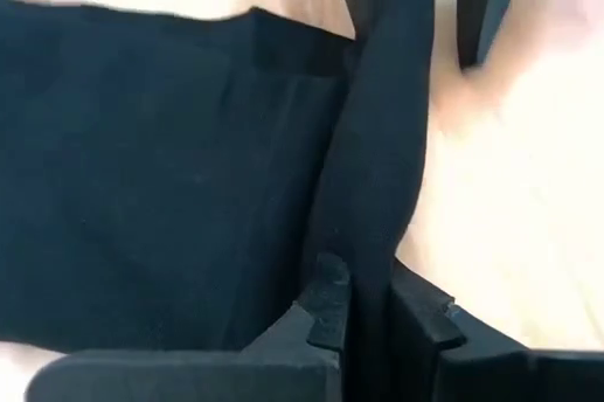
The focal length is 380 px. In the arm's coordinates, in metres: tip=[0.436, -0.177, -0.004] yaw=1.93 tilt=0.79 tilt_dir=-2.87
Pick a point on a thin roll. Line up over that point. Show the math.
Thin roll: pixel (376, 175)
Going straight down, the gripper lands at: (361, 280)
Offset right in the picture ≈ 0.001 m
Offset up in the picture ≈ 0.023 m
Picture right, in the arm's axes = (cos(yaw), sin(yaw)) = (cos(1.93), sin(1.93)) = (-0.352, 0.936)
Picture up, in the arm's axes = (-sin(yaw), cos(yaw)) = (-0.936, -0.352)
Move = offset right · picture right + offset up · picture up = 0.001 · (-0.352, 0.936) + 0.023 · (-0.936, -0.352) = (-0.022, -0.007) m
New position = tip + move = (0.436, -0.177) + (-0.022, -0.007) = (0.414, -0.184) m
Distance to move = √((-0.022)² + (-0.007)²) = 0.023 m
Lined up to begin with (within 0.02 m)? 0.023 ≥ 0.02, so no
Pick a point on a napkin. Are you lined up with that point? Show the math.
Napkin: pixel (126, 175)
Going straight down, the gripper lands at: (361, 280)
Offset right in the picture ≈ -0.071 m
Offset up in the picture ≈ 0.029 m
Picture right, in the arm's axes = (cos(yaw), sin(yaw)) = (cos(1.93), sin(1.93)) = (-0.352, 0.936)
Picture up, in the arm's axes = (-sin(yaw), cos(yaw)) = (-0.936, -0.352)
Move = offset right · picture right + offset up · picture up = -0.071 · (-0.352, 0.936) + 0.029 · (-0.936, -0.352) = (-0.002, -0.077) m
New position = tip + move = (0.436, -0.177) + (-0.002, -0.077) = (0.434, -0.254) m
Distance to move = √((-0.002)² + (-0.077)²) = 0.077 m
Lined up (within 0.02 m)? 0.077 ≥ 0.02, so no
